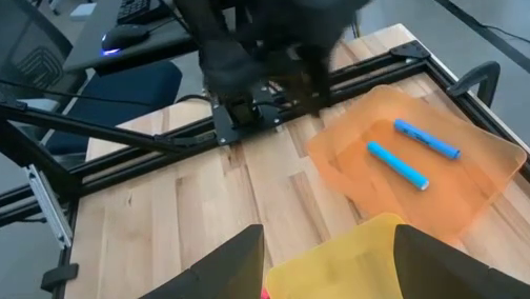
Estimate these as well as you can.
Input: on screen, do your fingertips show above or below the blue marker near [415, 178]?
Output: below
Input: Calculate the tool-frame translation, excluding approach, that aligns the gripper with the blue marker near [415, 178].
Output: right by 16.2 centimetres and down by 11.9 centimetres
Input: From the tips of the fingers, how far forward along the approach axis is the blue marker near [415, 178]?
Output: around 37.9 centimetres
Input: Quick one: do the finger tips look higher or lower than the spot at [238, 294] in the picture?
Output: higher
